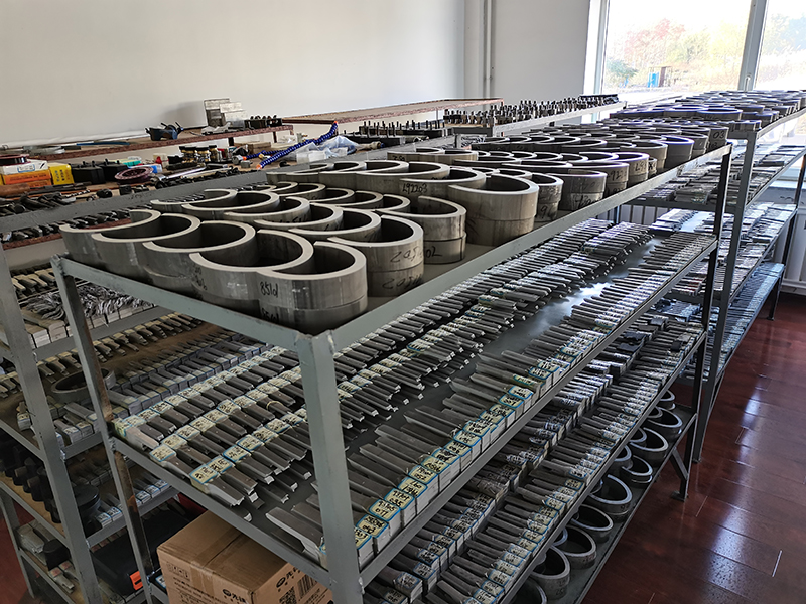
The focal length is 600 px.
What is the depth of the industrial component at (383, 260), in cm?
96.6
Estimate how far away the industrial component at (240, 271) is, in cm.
89.9
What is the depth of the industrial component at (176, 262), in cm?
100.2
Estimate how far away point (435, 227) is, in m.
1.085
